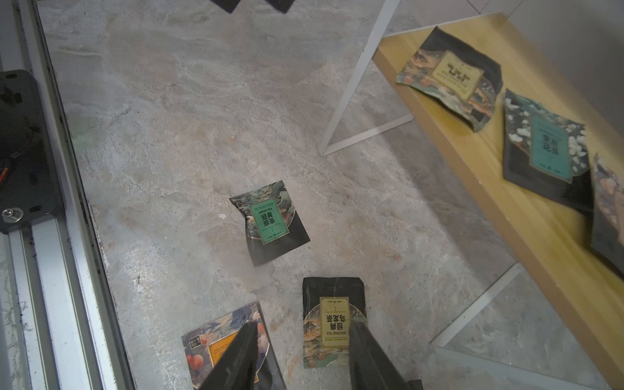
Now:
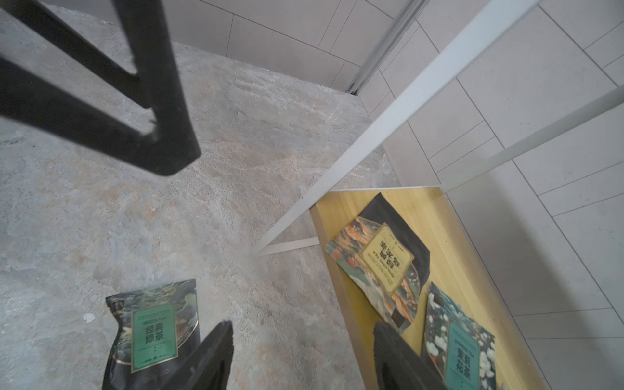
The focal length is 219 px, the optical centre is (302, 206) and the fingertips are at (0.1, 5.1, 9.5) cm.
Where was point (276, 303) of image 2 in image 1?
[351, 188]
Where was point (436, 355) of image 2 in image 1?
[521, 141]
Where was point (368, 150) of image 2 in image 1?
out of view
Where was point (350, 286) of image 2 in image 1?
[426, 101]
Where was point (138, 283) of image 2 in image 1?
[244, 190]
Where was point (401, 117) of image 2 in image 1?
out of view
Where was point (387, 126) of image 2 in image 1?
out of view
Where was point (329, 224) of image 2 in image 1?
[395, 61]
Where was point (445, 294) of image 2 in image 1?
[523, 97]
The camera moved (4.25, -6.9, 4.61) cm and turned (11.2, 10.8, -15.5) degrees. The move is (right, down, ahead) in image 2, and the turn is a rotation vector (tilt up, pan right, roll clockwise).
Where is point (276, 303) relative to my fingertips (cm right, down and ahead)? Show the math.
Same point in image 1: (351, 188)
Lens distortion: small, but non-square pixels can throw off triangulation
Depth by eye ≈ 29.0 cm
Right of the camera ≈ -3.4 cm
Down from the camera ≈ 12.0 cm
Offset = (right, down, depth) − fingertips = (-3.4, 12.0, 29.0) − (0.1, 5.1, 9.5) = (-3.5, 6.9, 19.5) cm
Would the fingertips close on that exact spot? no
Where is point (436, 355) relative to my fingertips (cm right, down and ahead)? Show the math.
Same point in image 1: (521, 141)
Lens distortion: small, but non-square pixels can throw off triangulation
Depth by eye ≈ 16.1 cm
Right of the camera ≈ 10.0 cm
Down from the camera ≈ 10.3 cm
Offset = (right, down, depth) − fingertips = (10.0, 10.3, 16.1) − (0.1, 5.1, 9.5) = (9.9, 5.2, 6.6) cm
Would the fingertips close on that exact spot? no
